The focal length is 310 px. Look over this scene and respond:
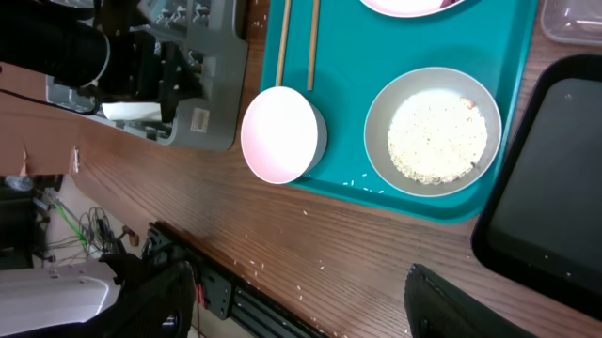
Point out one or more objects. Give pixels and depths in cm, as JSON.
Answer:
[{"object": "rice", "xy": [437, 137], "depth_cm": 30.8}]

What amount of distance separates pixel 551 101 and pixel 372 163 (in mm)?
162

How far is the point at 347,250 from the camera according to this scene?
378 mm

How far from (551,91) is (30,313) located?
0.551m

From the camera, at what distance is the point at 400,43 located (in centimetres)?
33.6

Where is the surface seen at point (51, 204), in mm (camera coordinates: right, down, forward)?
(-2350, 347, 2873)

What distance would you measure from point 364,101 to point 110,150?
635 mm

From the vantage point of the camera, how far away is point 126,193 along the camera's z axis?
68.0 centimetres

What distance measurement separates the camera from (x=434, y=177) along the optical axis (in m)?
0.308

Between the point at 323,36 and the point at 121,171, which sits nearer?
the point at 323,36

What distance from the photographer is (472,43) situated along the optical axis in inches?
11.67

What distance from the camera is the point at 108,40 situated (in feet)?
0.950

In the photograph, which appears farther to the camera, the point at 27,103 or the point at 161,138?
the point at 27,103

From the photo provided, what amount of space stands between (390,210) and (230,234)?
0.271m

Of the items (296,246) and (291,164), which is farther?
(296,246)

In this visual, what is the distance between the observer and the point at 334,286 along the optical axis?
38.9 centimetres

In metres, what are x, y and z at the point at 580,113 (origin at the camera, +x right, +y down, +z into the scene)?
(0.236, -0.046, 0.252)

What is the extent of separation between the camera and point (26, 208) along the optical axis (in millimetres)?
2888
